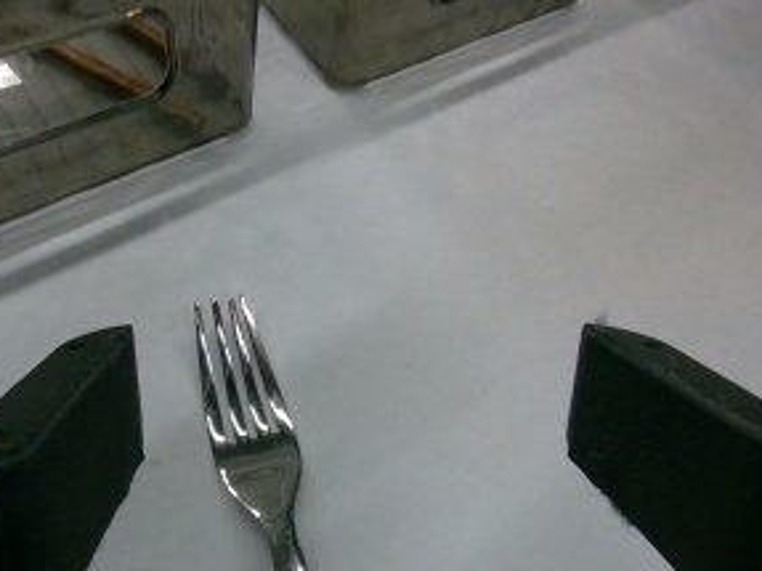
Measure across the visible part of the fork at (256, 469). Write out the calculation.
Real span ≈ 2.3 cm
Edges: (221, 478), (301, 459)
Apparent span = sqrt((301 - 221)^2 + (478 - 459)^2) = 82 px
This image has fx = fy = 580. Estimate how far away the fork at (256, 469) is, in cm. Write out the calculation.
Distance = focal length * real span / apparent span = 580 * 2.3 / 82 = 16.3 cm
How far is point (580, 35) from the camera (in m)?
0.28
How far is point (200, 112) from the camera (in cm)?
19.9
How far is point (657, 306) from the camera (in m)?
0.21
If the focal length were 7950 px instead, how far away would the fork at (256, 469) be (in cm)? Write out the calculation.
Distance = focal length * real span / apparent span = 7950 * 2.3 / 82 = 223.0 cm
